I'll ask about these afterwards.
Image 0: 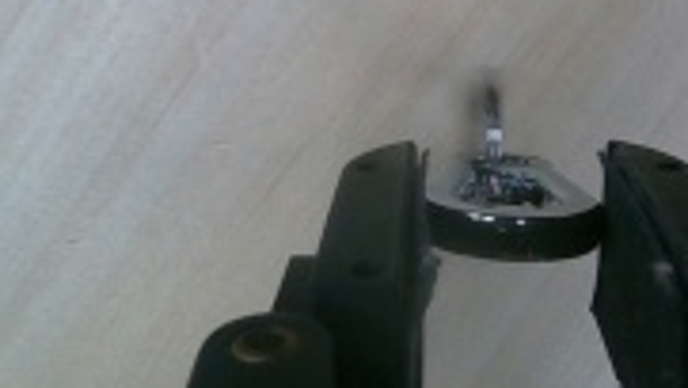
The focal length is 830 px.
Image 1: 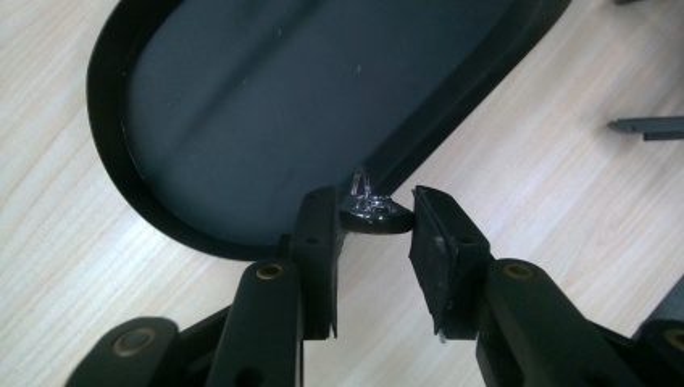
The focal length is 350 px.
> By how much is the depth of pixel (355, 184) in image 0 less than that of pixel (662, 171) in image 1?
5.9 inches
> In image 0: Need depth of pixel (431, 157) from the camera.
6.4 inches
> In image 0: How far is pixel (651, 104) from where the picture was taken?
6.4 inches
